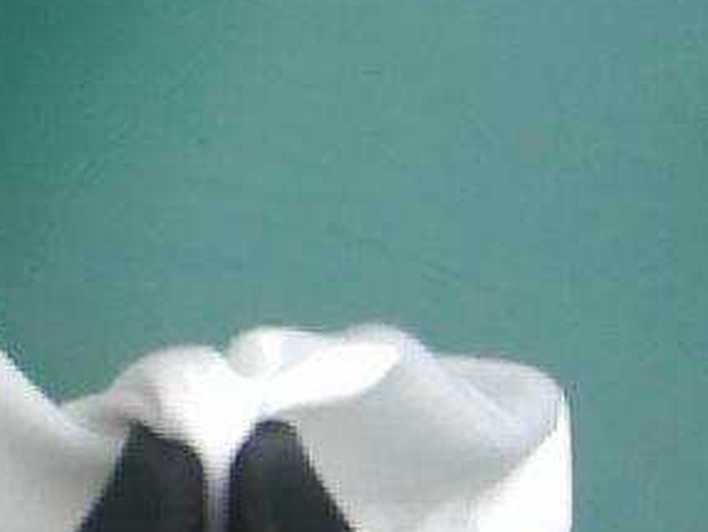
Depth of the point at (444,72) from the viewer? 405 millimetres
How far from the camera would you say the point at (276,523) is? 97 millimetres
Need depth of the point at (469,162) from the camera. 398 millimetres
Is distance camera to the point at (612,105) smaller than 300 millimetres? no
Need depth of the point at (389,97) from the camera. 400 millimetres
